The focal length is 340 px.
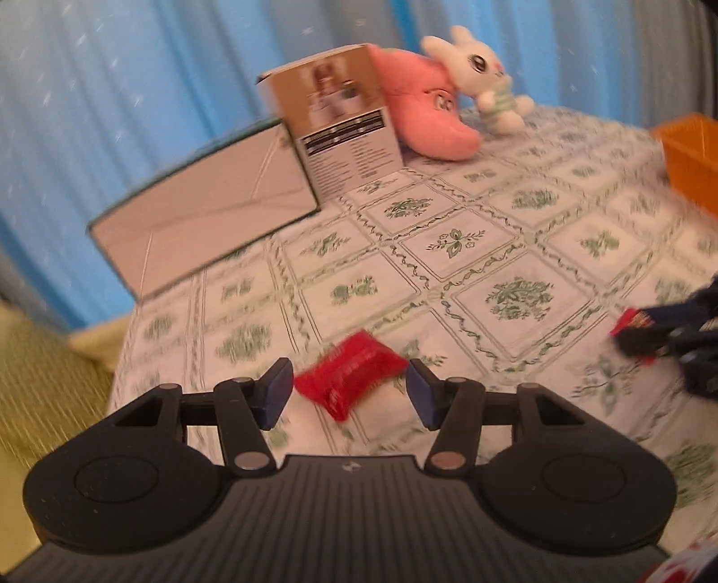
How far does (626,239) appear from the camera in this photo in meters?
0.22

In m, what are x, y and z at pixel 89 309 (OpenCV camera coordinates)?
(-0.862, 0.085, 0.863)

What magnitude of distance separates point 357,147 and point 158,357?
1.124ft

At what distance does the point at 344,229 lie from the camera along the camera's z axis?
0.36 meters

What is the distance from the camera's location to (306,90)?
35.2 centimetres

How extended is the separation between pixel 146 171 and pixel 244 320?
58.9 centimetres

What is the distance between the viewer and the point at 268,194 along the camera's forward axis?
1.250 feet

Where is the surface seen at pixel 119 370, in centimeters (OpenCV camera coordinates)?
(-24.8, 9.4, 28.9)

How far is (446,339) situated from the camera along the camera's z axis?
0.711ft

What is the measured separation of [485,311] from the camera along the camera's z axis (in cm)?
22.3

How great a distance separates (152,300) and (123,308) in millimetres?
692

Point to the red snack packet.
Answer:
(354, 379)

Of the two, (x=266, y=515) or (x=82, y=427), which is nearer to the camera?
(x=266, y=515)

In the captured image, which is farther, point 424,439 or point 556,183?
point 556,183

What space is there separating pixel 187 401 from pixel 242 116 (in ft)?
2.36

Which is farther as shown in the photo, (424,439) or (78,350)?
(78,350)

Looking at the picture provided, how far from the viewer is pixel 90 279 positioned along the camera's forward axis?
80.5 centimetres

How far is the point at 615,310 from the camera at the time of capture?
0.594 ft
